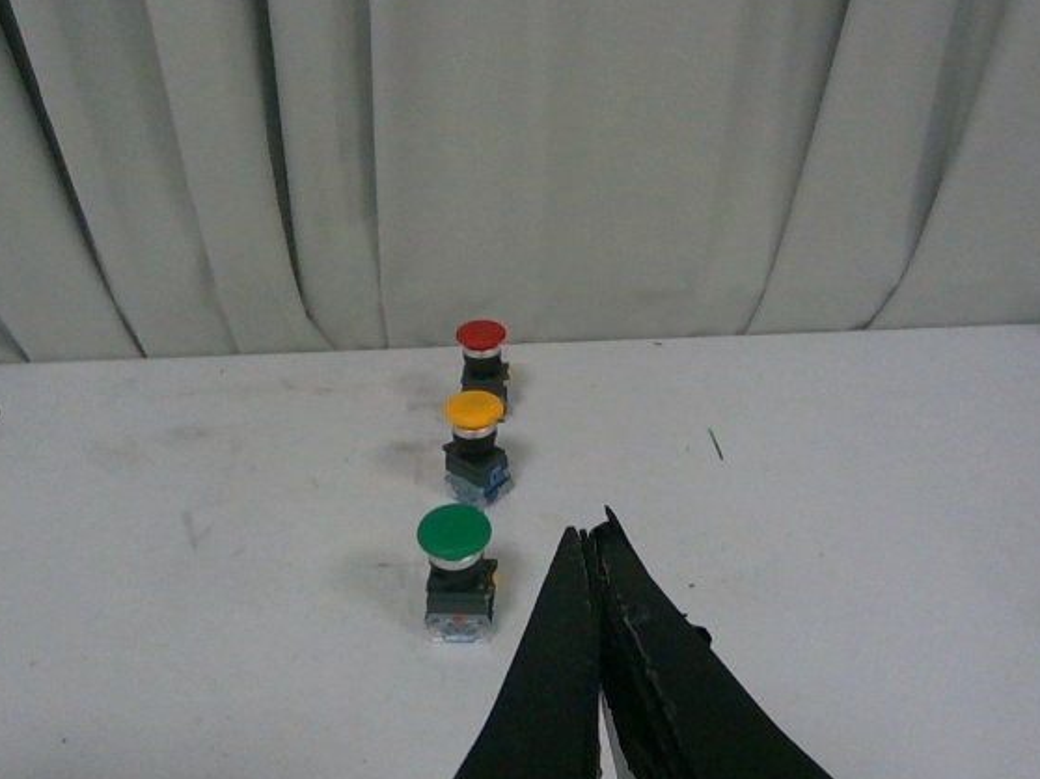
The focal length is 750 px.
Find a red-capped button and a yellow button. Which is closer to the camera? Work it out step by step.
Red-capped button: pixel (479, 336), depth ~ 55.3 cm
Yellow button: pixel (474, 410), depth ~ 47.1 cm
Comparison: 47.1 < 55.3
Closer: yellow button
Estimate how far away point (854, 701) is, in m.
0.38
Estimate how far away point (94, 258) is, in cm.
62.8
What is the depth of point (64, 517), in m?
0.51
